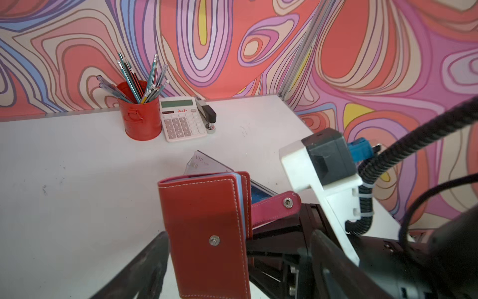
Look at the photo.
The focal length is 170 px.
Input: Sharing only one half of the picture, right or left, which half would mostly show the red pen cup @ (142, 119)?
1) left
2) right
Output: 1
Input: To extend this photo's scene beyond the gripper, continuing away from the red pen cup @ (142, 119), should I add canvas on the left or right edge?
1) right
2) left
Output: 1
